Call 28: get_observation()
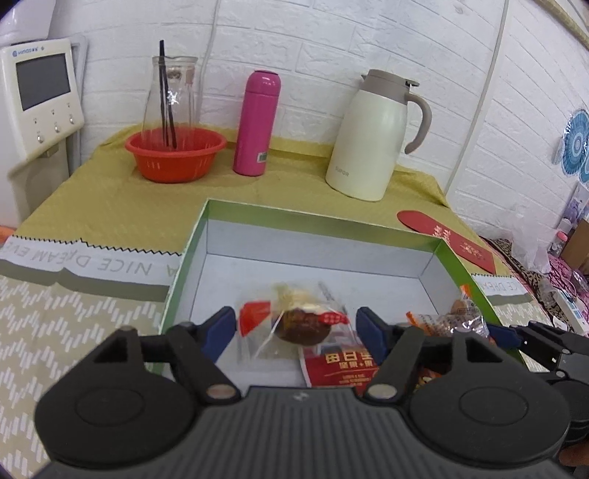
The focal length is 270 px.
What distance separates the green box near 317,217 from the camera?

about 27.5 cm

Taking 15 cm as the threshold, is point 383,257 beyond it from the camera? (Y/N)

Y

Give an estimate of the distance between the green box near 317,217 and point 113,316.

about 21.7 cm

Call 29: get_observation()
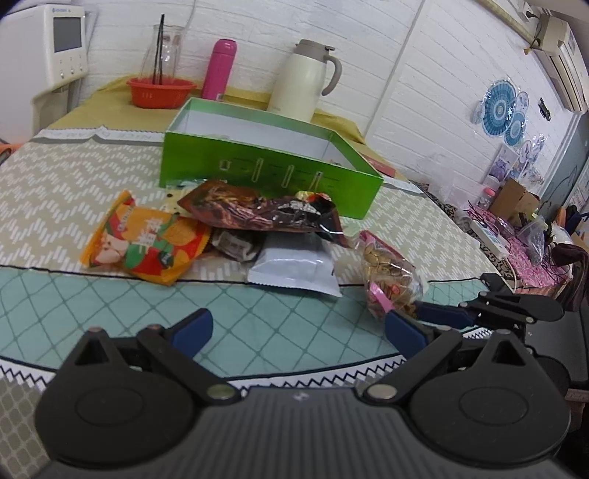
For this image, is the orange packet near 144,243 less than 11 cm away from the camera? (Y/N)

N

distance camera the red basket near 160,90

about 47.4 cm

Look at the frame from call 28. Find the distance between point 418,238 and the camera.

about 30.4 cm

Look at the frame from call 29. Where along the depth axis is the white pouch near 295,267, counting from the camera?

about 22.5 cm

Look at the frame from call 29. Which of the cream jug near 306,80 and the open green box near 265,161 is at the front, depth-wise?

the open green box

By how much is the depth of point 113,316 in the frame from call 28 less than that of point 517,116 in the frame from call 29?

83.9 cm

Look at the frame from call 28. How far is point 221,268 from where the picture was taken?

about 27.6 cm

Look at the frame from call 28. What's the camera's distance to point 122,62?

about 37.5 cm

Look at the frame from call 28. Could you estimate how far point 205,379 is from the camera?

about 6.3 cm

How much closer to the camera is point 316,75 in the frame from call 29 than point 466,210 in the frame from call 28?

12.9 cm

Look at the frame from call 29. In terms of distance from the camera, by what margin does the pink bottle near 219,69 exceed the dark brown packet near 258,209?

about 32.5 cm

